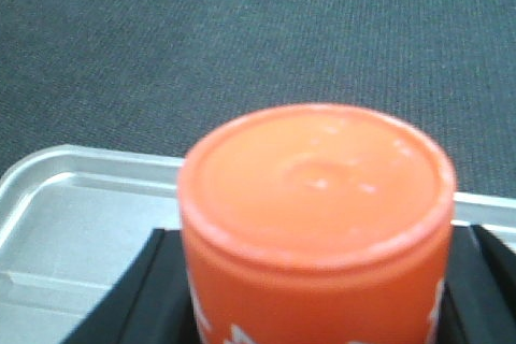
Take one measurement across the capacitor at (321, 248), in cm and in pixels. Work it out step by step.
Actual size ≈ 4.1 cm
Endpoints: (184, 248), (447, 248)
Size in pixels = 447 − 184 = 263 px
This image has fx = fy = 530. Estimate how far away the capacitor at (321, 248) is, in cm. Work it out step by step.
Depth = focal length × actual size ÷ size in pixels = 530 × 4.1 ÷ 263 = 8.3 cm
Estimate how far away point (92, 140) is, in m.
0.203
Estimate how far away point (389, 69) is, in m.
0.241
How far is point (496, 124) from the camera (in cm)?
21.9
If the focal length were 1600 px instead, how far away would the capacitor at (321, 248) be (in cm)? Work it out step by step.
Depth = focal length × actual size ÷ size in pixels = 1600 × 4.1 ÷ 263 = 24.9 cm
